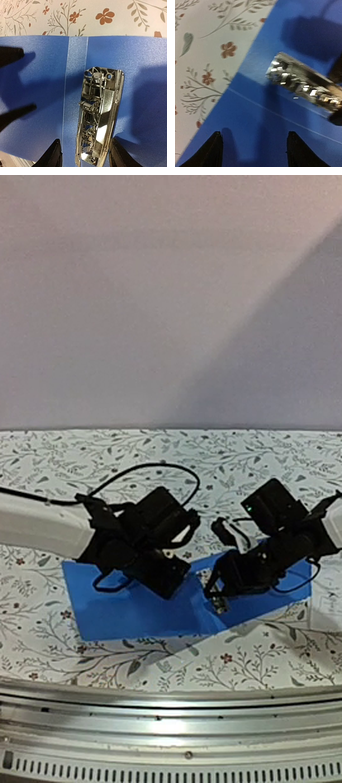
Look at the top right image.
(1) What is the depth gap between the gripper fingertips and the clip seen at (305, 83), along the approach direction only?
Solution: 4 centimeters.
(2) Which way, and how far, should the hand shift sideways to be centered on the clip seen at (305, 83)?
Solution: Right by 5 centimeters.
